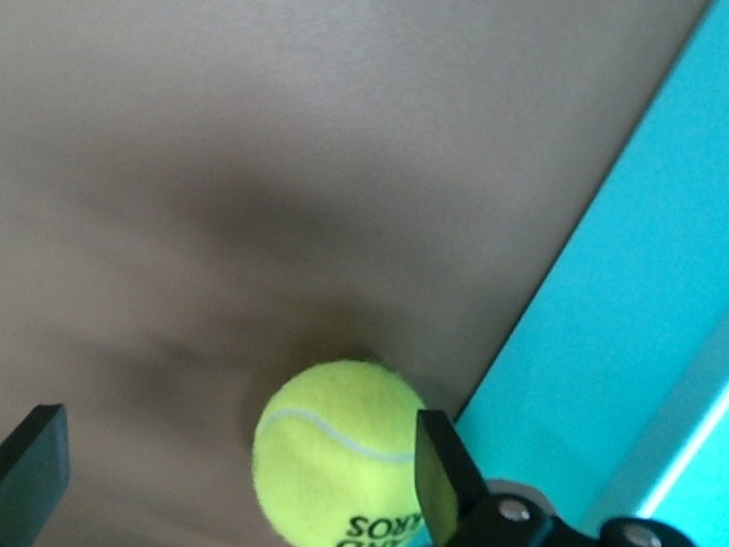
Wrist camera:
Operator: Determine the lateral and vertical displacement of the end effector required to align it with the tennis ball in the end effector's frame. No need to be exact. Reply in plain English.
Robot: Move 3 centimeters to the right and 1 centimeter down to align with the tennis ball.
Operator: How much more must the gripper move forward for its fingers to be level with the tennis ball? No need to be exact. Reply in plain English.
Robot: 2 centimeters along the approach axis.
